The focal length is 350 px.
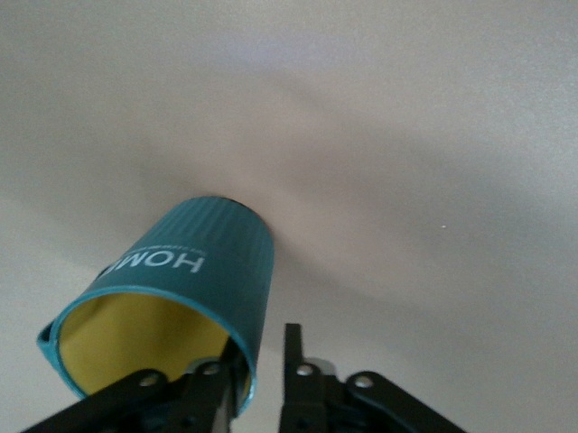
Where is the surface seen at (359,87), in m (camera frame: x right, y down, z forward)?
(0.034, -0.064, 0.171)

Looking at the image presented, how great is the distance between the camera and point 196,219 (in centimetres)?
17.4

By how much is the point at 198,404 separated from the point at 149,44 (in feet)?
0.543

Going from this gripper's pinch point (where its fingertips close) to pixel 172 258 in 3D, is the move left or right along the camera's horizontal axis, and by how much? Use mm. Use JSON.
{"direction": "left", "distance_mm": 37}

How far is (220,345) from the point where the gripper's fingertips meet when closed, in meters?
0.041

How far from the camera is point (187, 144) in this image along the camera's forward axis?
7.67 inches

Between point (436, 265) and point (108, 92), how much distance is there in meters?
0.211

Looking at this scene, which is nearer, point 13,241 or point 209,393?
point 209,393

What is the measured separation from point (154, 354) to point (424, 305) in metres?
0.163

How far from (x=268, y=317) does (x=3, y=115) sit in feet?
0.663

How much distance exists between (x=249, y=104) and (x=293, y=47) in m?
0.035

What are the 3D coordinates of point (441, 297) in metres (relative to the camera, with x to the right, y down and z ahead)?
(0.095, 0.050, 0.220)

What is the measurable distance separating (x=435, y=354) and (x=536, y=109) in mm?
166

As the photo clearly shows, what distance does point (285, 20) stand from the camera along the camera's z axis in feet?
0.532

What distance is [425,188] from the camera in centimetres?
19.0

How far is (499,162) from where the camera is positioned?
0.589 feet

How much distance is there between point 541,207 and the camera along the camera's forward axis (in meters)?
0.187

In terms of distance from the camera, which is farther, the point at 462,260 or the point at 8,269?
the point at 8,269

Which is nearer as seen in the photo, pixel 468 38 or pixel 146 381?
pixel 146 381

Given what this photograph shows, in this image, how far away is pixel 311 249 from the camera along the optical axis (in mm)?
215

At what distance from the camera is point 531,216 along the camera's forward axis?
19.0cm

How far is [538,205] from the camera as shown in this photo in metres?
0.187

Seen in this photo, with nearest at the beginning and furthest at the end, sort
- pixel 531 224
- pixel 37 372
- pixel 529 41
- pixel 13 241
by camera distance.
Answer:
pixel 529 41 < pixel 531 224 < pixel 13 241 < pixel 37 372

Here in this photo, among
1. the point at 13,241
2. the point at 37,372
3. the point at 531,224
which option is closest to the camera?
the point at 531,224

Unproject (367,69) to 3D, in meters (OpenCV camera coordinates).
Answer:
(0.037, -0.071, 0.168)

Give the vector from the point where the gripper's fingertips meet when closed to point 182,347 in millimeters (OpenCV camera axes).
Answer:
(-49, 13, 30)

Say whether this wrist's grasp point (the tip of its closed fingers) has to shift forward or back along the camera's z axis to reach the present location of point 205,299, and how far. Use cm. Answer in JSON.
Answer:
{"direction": "back", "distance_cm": 3.7}
